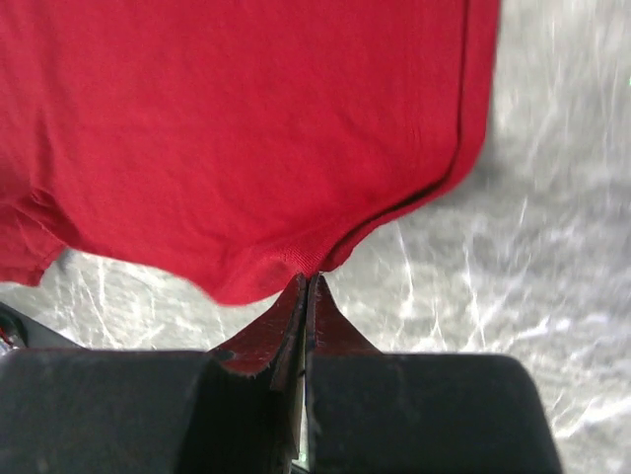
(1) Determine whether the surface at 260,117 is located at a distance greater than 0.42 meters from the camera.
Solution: nope
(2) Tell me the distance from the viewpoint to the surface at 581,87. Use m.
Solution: 0.146 meters, roughly.
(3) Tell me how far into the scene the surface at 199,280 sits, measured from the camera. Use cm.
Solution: I'd estimate 31.5 centimeters.
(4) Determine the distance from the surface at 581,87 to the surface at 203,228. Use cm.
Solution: Estimated: 23.7 centimeters.
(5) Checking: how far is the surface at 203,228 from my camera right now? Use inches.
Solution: The camera is 11.2 inches from the surface at 203,228.
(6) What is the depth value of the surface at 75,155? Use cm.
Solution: About 32.2 centimeters from the camera.
